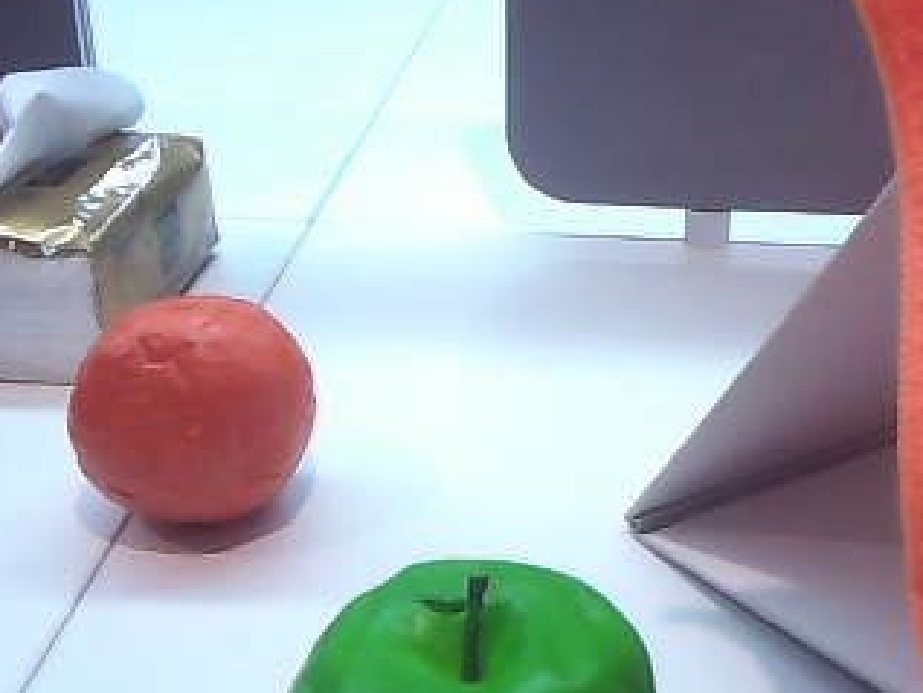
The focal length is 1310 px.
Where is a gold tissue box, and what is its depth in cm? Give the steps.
Pixel: (7, 291)
Edge pixels: (18, 179), (27, 382)
Size in pixels = √((27 − 18)² + (382 − 179)²) = 203 px
Real size ≈ 7.9 cm
Distance from the camera = focal length × real size ÷ size in pixels = 1310 × 7.9 ÷ 203 = 51.0 cm
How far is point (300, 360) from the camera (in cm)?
41.5
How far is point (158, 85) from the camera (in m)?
0.878
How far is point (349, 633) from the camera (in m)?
0.275
